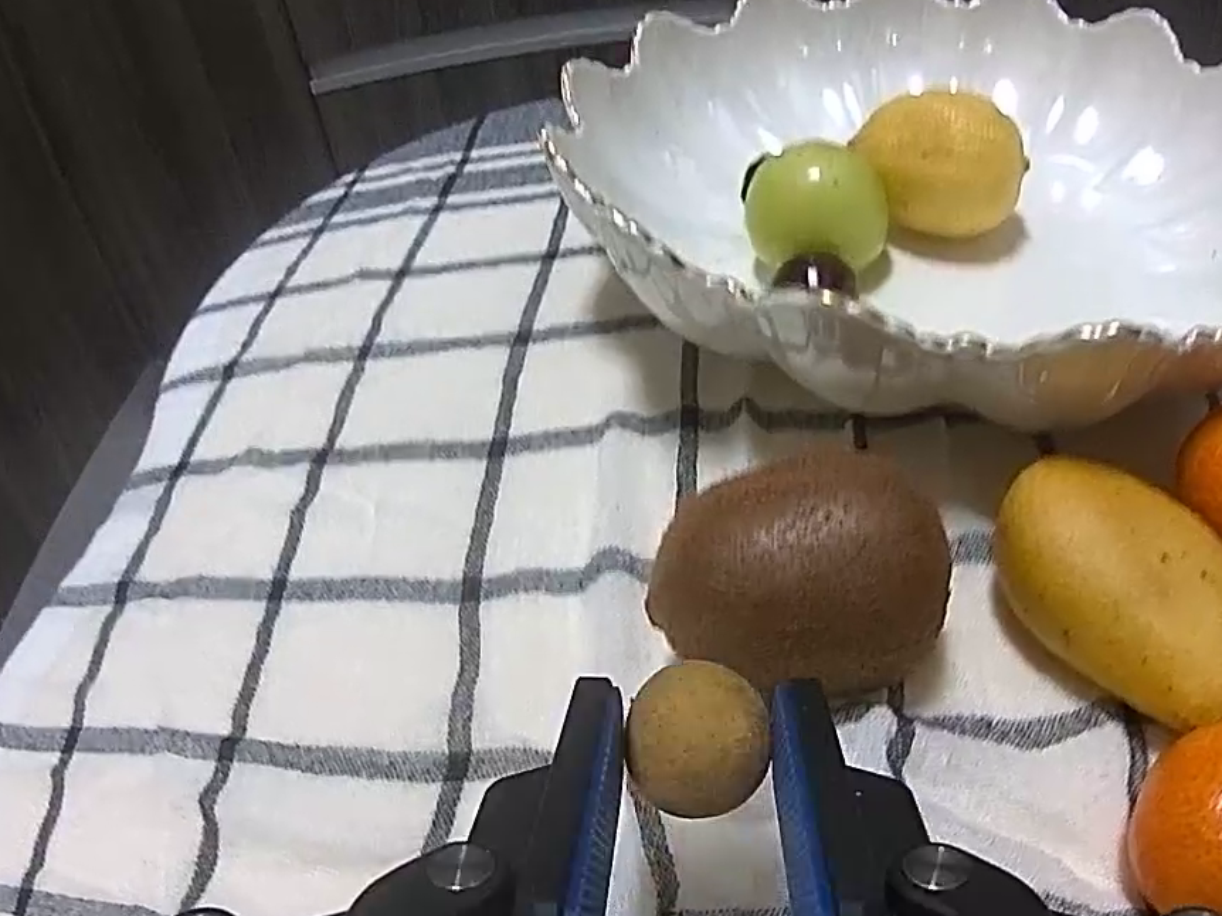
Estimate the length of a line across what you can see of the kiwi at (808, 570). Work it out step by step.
Actual size ~ 6.0 cm
Endpoints: (654, 561), (950, 579)
Size in pixels = sqrt((950 - 654)**2 + (579 - 561)**2) = 297 px
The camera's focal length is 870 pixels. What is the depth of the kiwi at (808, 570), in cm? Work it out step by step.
Distance = focal length * actual size / size in pixels = 870 * 6.0 / 297 = 17.6 cm
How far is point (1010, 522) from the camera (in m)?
0.190
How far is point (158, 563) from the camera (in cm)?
24.1
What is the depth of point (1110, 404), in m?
0.197
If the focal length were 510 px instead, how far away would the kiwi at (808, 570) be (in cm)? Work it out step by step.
Distance = focal length * actual size / size in pixels = 510 * 6.0 / 297 = 10.3 cm
